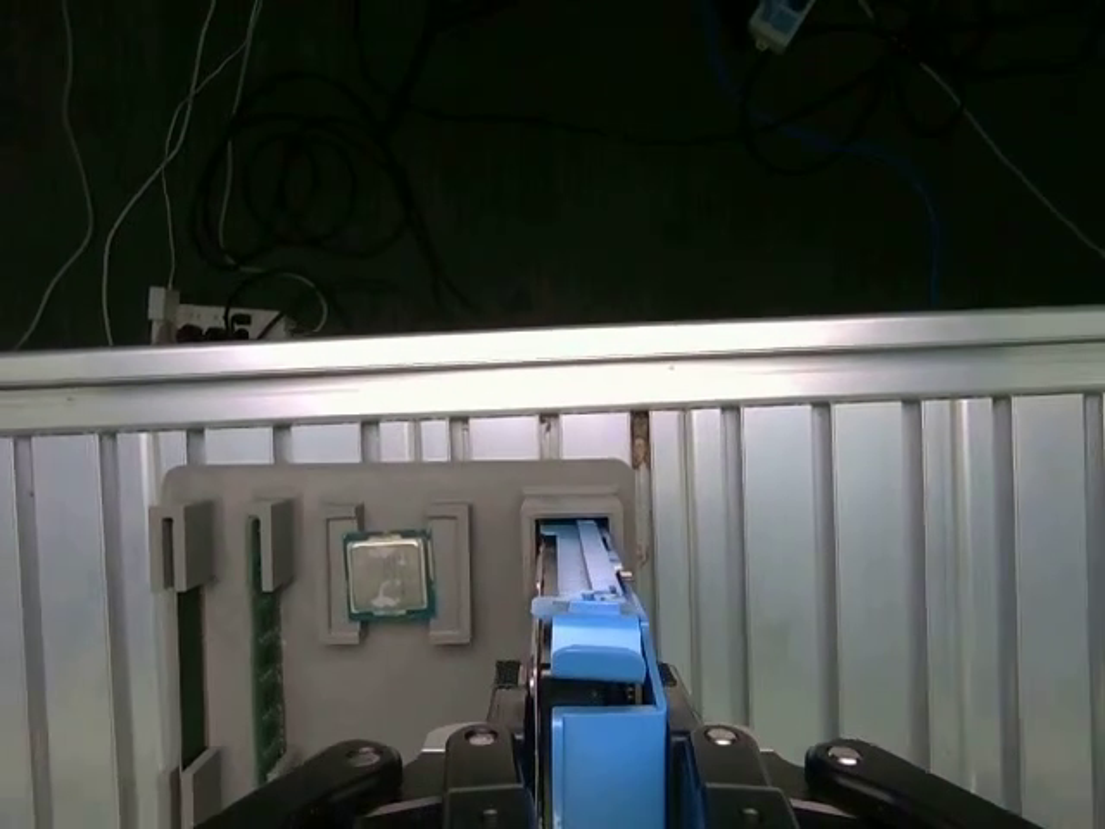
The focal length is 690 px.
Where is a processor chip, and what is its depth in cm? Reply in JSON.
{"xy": [389, 575], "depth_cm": 28.2}
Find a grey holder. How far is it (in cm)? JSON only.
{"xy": [486, 493], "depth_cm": 29.2}
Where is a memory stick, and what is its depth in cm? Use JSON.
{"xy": [268, 664], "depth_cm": 28.4}
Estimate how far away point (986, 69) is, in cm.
109.5
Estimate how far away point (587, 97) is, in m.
1.10
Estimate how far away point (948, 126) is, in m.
1.10
